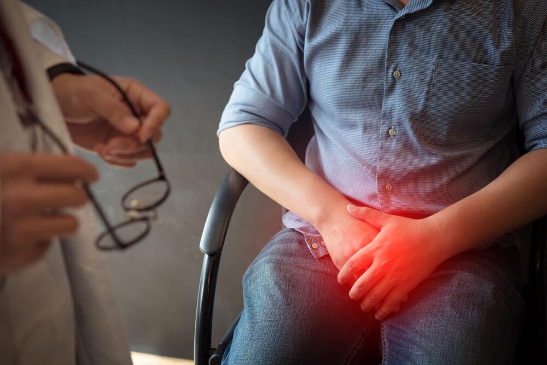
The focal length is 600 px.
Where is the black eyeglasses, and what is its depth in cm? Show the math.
Position in the image: (129, 200)
Opposite edges: (98, 70), (138, 241)
Size in the image = √((138 − 98)² + (241 − 70)²) = 176 px
True size ≈ 15.7 cm
Distance = focal length × true size / size in the image = 600 × 15.7 / 176 = 53.5 cm
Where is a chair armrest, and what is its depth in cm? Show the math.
Position in the image: (221, 212)
Opposite edges: (206, 253), (237, 172)
Size in the image = √((237 − 206)² + (253 − 172)²) = 87 px
True size ≈ 14.9 cm
Distance = focal length × true size / size in the image = 600 × 14.9 / 87 = 102.8 cm
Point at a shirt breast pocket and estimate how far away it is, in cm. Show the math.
Position in the image: (464, 101)
Opposite edges: (431, 143), (492, 66)
Size in the image = √((492 − 431)² + (143 − 66)²) = 98 px
True size ≈ 16.3 cm
Distance = focal length × true size / size in the image = 600 × 16.3 / 98 = 99.8 cm
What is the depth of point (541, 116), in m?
0.98
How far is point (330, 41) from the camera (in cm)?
104.2
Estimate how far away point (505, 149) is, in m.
1.07
